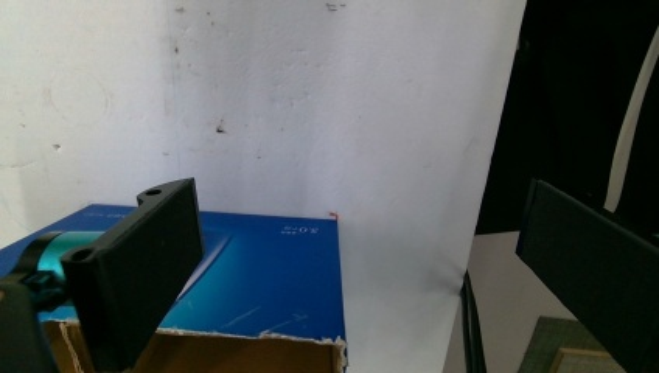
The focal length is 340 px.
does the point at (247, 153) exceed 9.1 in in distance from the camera yes
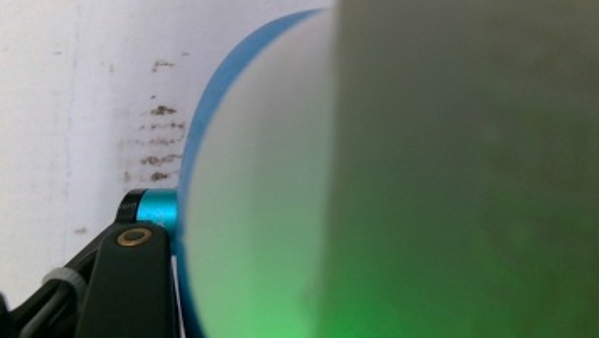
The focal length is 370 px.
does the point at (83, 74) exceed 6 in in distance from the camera yes
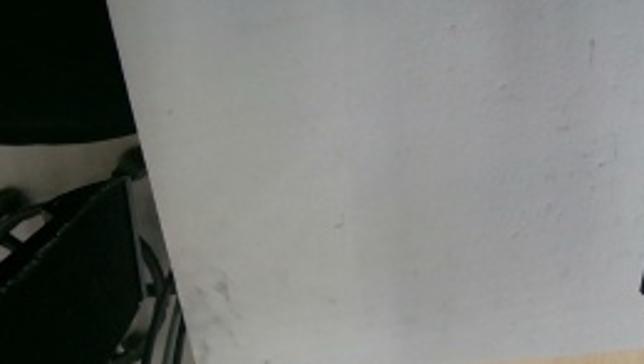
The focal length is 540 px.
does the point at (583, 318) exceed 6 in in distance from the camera yes
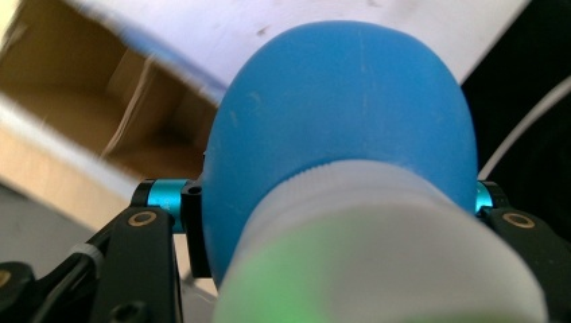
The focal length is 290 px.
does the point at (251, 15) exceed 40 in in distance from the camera no
